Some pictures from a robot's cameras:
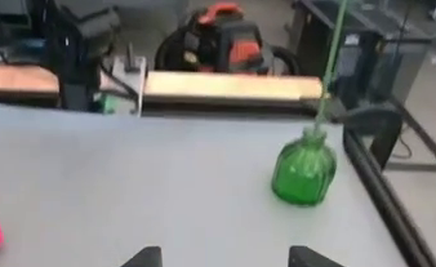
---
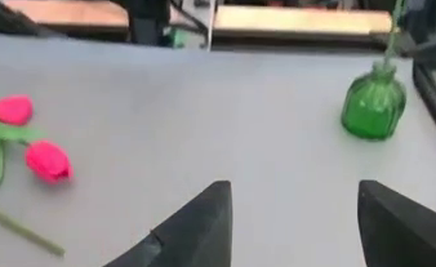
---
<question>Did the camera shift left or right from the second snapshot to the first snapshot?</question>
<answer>right</answer>
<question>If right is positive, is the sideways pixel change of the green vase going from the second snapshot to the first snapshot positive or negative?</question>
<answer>negative</answer>
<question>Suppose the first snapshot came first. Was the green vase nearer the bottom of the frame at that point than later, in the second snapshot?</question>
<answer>yes</answer>
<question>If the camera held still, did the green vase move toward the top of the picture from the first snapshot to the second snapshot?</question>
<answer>yes</answer>
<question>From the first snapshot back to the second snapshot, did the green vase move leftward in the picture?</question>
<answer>no</answer>
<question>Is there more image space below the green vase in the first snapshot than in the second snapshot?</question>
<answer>no</answer>
